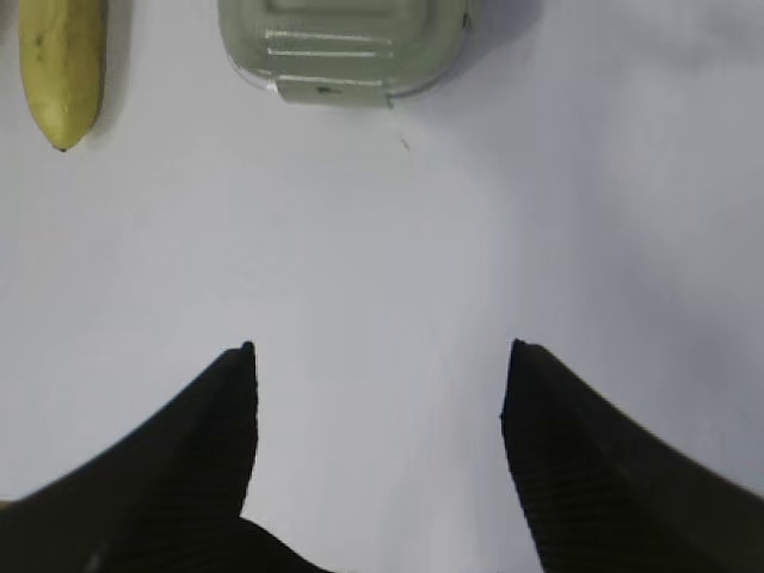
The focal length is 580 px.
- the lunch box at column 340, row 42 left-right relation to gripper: left
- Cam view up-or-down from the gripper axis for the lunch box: up
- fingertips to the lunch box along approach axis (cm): 14.0
